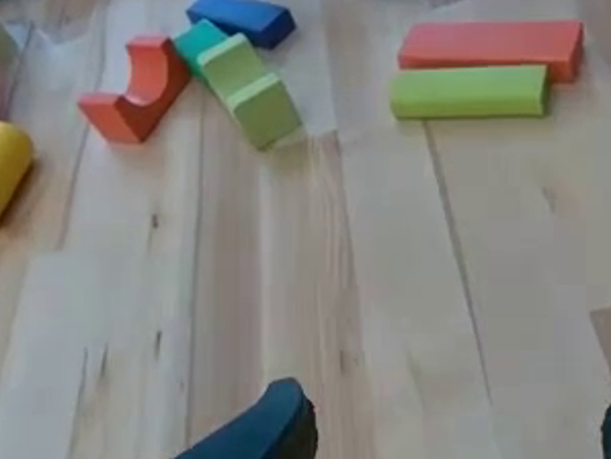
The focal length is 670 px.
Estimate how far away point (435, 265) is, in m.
0.280
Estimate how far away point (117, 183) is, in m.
0.368
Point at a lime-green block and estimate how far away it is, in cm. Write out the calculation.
Pixel: (460, 91)
Opposite edges: (392, 94), (544, 90)
Span in the image = sqrt((544 - 392)^2 + (94 - 90)^2) = 152 px
Actual span ≈ 7.4 cm
Distance from the camera = focal length * actual span / span in the image = 670 * 7.4 / 152 = 32.6 cm
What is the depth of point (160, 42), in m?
0.383
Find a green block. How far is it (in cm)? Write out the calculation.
Pixel: (232, 64)
Opposite edges: (208, 79), (255, 50)
Span in the image = sqrt((255 - 208)^2 + (79 - 50)^2) = 55 px
Actual span ≈ 3.0 cm
Distance from the camera = focal length * actual span / span in the image = 670 * 3.0 / 55 = 36.5 cm
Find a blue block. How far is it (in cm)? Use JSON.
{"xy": [251, 17], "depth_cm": 39.7}
